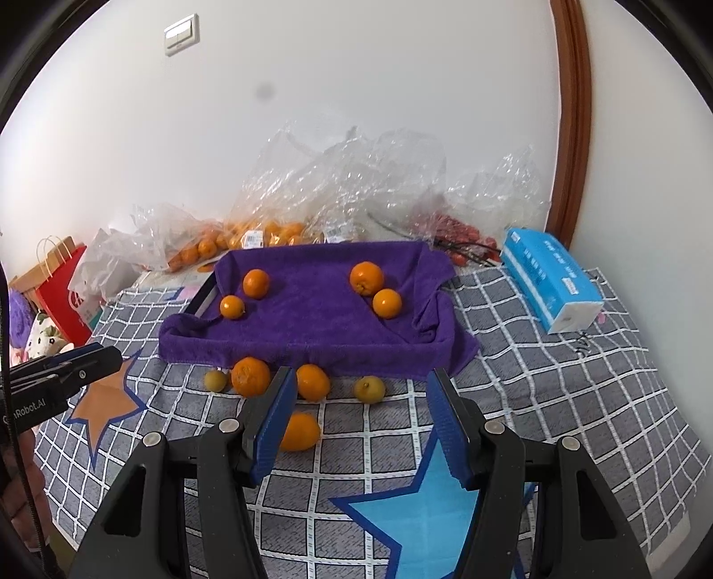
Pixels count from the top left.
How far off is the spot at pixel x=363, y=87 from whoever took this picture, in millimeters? 382 mm
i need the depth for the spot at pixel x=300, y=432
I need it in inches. 8 in
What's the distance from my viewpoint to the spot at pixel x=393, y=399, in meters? 0.24 m
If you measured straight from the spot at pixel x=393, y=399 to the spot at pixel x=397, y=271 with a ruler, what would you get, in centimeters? 20 cm
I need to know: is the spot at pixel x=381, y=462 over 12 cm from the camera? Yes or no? yes
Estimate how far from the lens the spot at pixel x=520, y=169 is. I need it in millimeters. 378 mm
